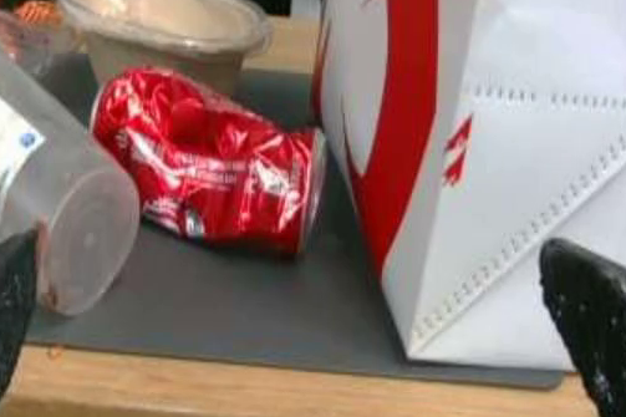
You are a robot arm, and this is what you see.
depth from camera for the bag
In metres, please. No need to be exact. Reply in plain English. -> The depth is 0.23 m.
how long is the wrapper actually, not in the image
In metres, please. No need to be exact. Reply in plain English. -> 0.14 m end to end.
